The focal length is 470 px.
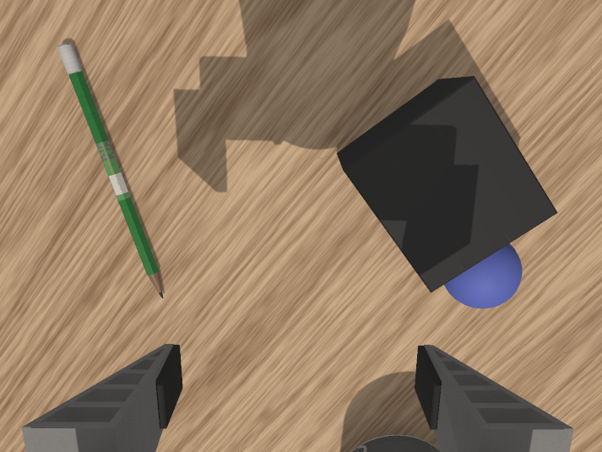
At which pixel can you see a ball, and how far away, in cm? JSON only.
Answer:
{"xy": [488, 280], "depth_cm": 22.5}

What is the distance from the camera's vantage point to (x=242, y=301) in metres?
0.28

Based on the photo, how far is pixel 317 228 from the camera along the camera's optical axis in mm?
261

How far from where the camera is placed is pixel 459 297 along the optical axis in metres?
0.24

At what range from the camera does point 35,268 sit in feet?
0.89

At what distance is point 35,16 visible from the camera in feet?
0.77

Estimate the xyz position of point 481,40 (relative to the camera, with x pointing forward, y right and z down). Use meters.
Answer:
(0.232, 0.089, -0.092)

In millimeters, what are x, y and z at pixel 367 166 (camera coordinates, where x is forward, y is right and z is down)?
(195, 28, -25)

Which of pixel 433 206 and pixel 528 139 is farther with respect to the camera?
pixel 528 139

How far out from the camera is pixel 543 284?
0.876 ft

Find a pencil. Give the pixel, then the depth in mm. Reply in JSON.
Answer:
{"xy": [109, 161], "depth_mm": 247}

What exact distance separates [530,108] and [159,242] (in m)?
0.21

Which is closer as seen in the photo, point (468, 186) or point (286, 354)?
point (468, 186)

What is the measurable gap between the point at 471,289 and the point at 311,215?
0.298 feet

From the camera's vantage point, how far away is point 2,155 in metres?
0.25

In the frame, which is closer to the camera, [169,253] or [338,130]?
[338,130]

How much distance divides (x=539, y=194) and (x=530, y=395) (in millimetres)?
154

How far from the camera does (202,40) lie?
235mm

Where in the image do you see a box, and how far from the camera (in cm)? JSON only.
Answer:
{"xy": [446, 180], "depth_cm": 19.6}

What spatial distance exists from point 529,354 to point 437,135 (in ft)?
0.54
